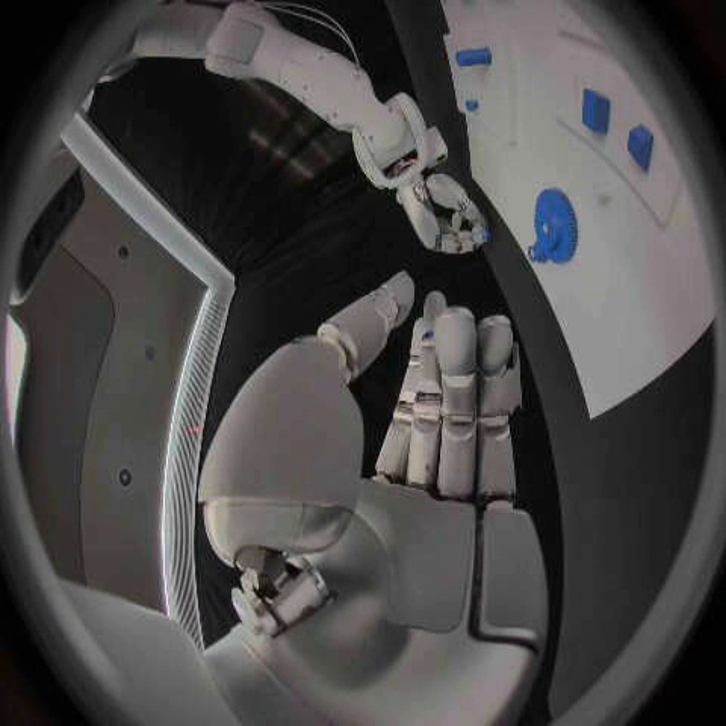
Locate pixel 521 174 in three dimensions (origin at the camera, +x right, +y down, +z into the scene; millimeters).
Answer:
(186, -181, 160)

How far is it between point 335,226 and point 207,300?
107.9 centimetres

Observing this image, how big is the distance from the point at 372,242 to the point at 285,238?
960 millimetres

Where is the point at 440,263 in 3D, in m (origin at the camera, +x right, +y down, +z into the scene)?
(0.323, -0.345, 0.801)

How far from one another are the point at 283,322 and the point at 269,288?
0.40 m

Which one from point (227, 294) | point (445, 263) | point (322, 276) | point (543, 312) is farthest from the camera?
point (227, 294)

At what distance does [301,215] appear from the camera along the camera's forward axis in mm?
1443

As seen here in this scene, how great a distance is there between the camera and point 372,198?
1163 millimetres

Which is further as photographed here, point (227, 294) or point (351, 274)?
point (227, 294)

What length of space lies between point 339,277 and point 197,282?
1.15m

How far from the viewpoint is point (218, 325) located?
137.6 cm

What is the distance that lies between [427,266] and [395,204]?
47.0 centimetres

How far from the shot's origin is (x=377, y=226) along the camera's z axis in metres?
1.05

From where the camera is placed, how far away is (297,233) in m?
1.46

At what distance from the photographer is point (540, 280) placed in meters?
0.20

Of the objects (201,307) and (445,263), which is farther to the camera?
(201,307)

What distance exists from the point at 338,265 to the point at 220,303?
1.09m

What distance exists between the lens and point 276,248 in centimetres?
155.0

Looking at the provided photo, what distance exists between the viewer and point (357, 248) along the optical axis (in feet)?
3.44

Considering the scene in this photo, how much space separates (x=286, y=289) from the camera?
122.5cm

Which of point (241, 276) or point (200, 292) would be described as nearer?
point (200, 292)

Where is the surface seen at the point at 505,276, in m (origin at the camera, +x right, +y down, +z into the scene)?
(0.278, -0.140, 0.334)

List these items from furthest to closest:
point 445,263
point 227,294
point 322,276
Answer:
1. point 227,294
2. point 322,276
3. point 445,263
